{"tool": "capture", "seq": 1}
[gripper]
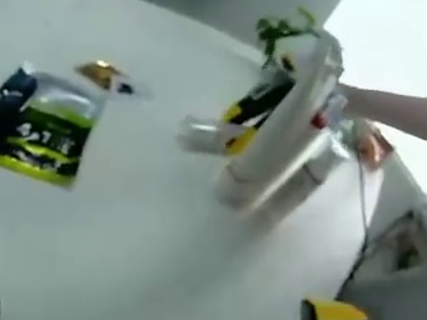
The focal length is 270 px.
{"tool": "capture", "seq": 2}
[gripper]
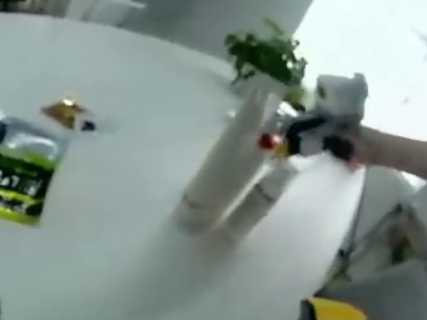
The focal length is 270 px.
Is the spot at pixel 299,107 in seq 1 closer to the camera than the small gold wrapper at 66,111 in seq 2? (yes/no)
Yes
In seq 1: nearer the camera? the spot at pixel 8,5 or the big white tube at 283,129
The big white tube at 283,129
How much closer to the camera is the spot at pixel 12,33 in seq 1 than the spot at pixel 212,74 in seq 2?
0.810 m
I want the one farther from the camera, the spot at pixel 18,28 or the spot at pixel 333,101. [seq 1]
The spot at pixel 18,28
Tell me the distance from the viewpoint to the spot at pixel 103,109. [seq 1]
0.285 m
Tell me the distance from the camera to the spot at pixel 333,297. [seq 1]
0.297 m
